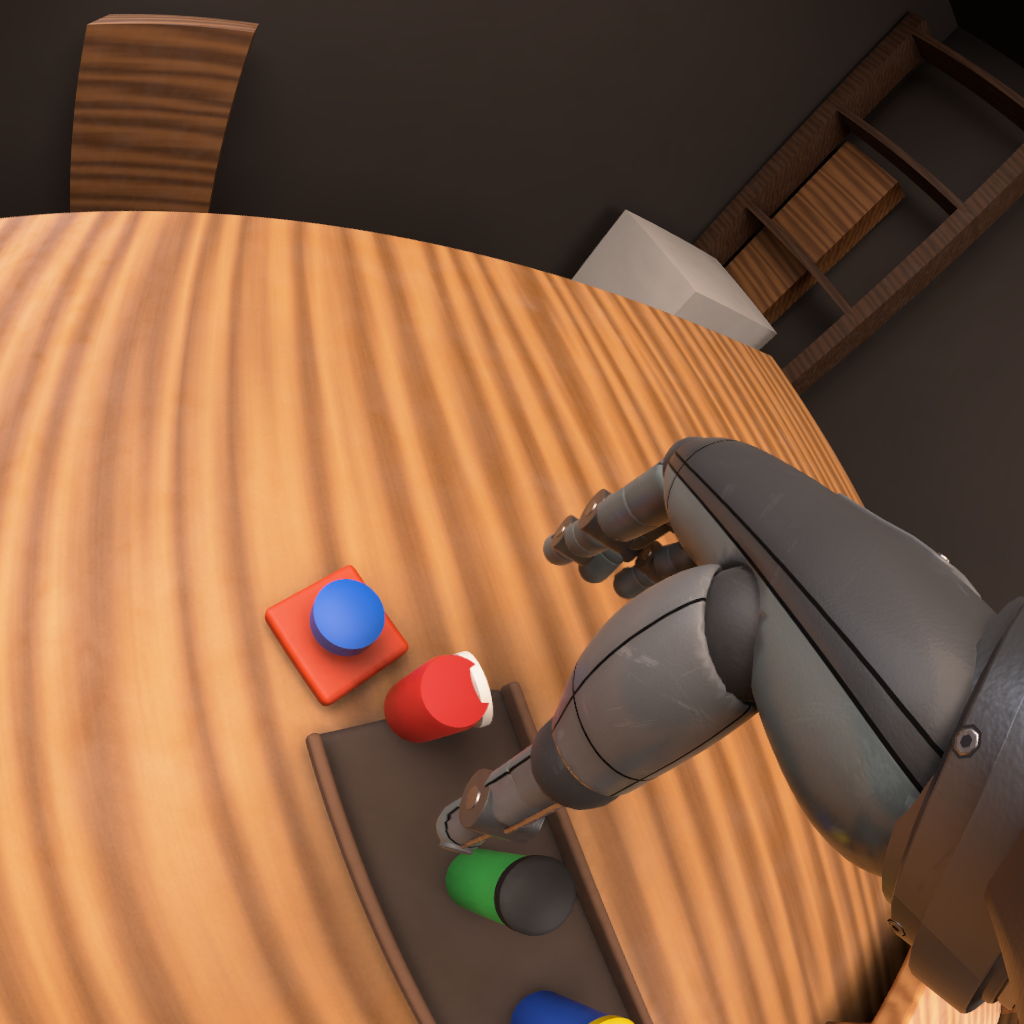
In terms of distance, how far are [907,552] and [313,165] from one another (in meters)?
1.68

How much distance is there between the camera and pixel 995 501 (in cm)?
128.1

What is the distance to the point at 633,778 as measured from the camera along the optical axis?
0.09 m

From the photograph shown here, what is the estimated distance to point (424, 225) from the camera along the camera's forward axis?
1548 millimetres

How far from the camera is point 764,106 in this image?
1.33 m

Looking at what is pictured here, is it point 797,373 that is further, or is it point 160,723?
point 797,373

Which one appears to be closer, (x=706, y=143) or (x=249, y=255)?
(x=249, y=255)

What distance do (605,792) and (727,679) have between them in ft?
0.14

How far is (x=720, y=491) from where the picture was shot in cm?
10.2

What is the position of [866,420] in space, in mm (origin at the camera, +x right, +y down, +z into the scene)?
(1519, -392, 1736)

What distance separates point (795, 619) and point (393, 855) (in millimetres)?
230

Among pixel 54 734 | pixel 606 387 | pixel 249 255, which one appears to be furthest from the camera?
pixel 606 387

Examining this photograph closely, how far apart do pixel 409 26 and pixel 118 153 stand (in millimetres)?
824

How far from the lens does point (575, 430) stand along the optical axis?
46.4cm

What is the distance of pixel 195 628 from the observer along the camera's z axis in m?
0.22

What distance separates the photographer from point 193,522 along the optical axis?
246 mm

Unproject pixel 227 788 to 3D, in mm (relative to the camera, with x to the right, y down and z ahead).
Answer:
(-138, 134, 188)

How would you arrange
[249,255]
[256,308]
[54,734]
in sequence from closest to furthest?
[54,734]
[256,308]
[249,255]

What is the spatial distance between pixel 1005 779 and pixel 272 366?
0.40 m

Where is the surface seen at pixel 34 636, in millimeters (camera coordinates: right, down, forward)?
(-244, 64, 165)

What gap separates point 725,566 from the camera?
0.304 ft

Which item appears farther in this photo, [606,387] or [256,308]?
[606,387]

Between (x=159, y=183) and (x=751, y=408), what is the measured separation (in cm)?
143.4
